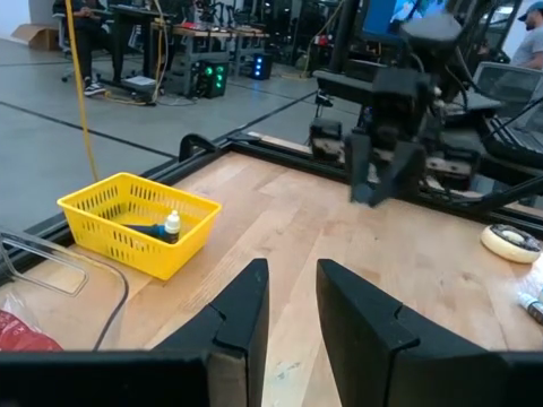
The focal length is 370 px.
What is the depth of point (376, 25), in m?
1.048
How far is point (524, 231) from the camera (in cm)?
65.7
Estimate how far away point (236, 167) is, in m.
0.720
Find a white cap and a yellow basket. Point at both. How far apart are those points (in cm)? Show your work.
White cap: pixel (172, 225), depth ≈ 42.9 cm
Yellow basket: pixel (125, 199), depth ≈ 48.7 cm
Offset in the image plane ≈ 8.3 cm
Depth offset = 48.7 − 42.9 = 5.8 cm
Distance = √(offset in the image plane² + depth offset²) = √(8.3² + 5.8²) = 10.1 cm
